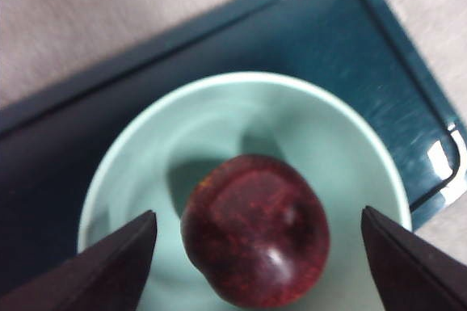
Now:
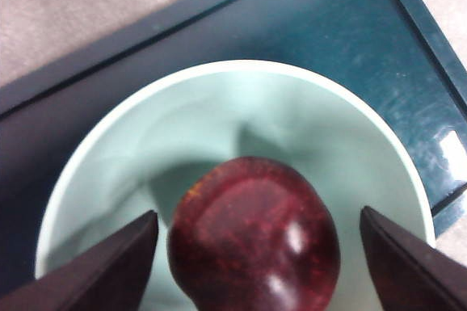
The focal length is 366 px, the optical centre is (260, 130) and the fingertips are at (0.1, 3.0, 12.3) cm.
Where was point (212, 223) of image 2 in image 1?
[223, 206]
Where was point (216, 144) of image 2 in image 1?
[220, 145]
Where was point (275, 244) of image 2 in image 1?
[276, 223]
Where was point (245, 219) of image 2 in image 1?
[250, 203]
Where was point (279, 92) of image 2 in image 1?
[276, 99]
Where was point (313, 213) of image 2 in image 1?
[307, 199]
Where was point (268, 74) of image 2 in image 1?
[266, 84]
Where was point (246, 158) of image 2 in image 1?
[248, 155]
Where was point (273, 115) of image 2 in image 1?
[271, 118]
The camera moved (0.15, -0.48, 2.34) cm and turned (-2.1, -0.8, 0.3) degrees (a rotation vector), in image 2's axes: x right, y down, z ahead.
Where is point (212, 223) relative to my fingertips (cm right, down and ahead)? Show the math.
In image 1: (223, 206)
Lens distortion: small
Without the rotation = (223, 206) rotated by (2.1, 0.8, -0.3) degrees = (229, 192)
Parallax in y = 192 - 223 = -31 px
Pixels from centre = 192 - 130 = 62 px
Depth = (focal length * move down - pixels from centre * move ahead) / parallax = (366 * (-0.48) - 62 * 2.34) / (-31) = (-175.68 - 145.08) / (-31) = -320.76 / (-31) = 10.3 cm
Right of the camera = (x - centre x) * depth / focal length = (212 - 260) * 10.3 / 366 = -1.4 cm
Down from the camera = (y - centre y) * depth / focal length = (223 - 130) * 10.3 / 366 = 2.6 cm
Offset = (right, down, depth) - fingertips = (-1.4, 2.6, 10.3) - (0.1, 3.0, 12.3) = (-1.5, -0.4, -2.0) cm
Between the fingers? yes
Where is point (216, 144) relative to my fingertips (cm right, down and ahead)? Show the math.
In image 1: (220, 145)
Lens distortion: small
Without the rotation = (220, 145) rotated by (2.1, 0.8, -0.3) degrees = (225, 132)
Parallax in y = 132 - 144 = -12 px
Pixels from centre = 132 - 130 = 2 px
Depth = (focal length * move down - pixels from centre * move ahead) / parallax = (366 * (-0.48) - 2 * 2.34) / (-12) = (-175.68 - 4.68) / (-12) = -180.36 / (-12) = 15.0 cm
Right of the camera = (x - centre x) * depth / focal length = (216 - 260) * 15.0 / 366 = -1.8 cm
Down from the camera = (y - centre y) * depth / focal length = (144 - 130) * 15.0 / 366 = 0.6 cm
Offset = (right, down, depth) - fingertips = (-1.8, 0.6, 15.0) - (0.1, 3.0, 12.3) = (-1.9, -2.4, 2.7) cm
Between the fingers? no
